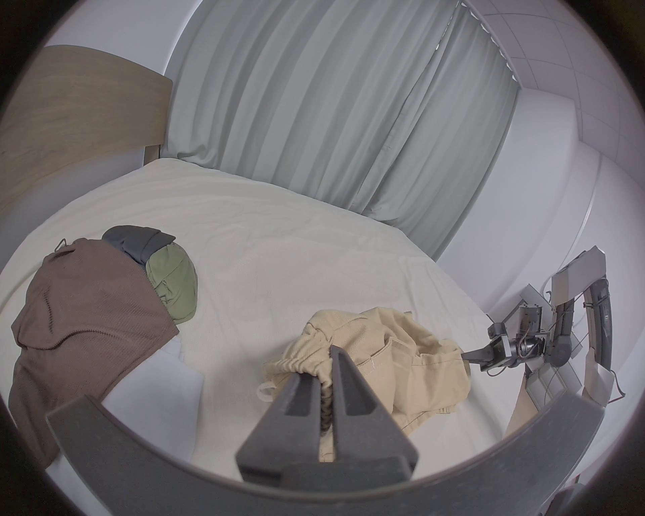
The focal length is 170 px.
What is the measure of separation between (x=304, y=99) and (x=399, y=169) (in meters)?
0.866

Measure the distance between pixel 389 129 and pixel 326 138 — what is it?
47.1 cm

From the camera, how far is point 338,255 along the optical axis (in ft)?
1.949

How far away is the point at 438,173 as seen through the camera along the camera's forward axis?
50.58 inches

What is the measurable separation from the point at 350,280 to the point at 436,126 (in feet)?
4.909

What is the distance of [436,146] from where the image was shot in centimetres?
113.3

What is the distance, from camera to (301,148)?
996mm

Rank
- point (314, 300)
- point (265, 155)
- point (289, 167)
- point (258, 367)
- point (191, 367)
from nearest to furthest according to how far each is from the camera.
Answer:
point (191, 367), point (258, 367), point (314, 300), point (265, 155), point (289, 167)

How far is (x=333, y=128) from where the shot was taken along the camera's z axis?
37.82 inches

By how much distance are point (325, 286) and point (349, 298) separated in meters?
0.067

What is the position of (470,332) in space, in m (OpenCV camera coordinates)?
(0.571, 0.286, 0.514)

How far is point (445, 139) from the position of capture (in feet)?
3.600

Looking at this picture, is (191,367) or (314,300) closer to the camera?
(191,367)

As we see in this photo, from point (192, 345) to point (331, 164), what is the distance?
1219 millimetres

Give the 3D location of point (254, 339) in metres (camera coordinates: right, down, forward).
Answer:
(-0.106, 0.126, 0.247)

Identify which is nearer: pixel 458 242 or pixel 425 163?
pixel 425 163

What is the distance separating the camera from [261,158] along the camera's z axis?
0.970 m

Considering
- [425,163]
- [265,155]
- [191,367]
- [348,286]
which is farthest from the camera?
[425,163]

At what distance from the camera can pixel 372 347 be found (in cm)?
10.0

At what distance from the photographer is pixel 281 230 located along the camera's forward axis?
572mm

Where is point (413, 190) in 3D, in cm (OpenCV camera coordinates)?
(78.7, -58.7, 134.5)

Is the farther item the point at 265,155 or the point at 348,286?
the point at 265,155

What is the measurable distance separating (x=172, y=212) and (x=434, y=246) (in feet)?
7.296
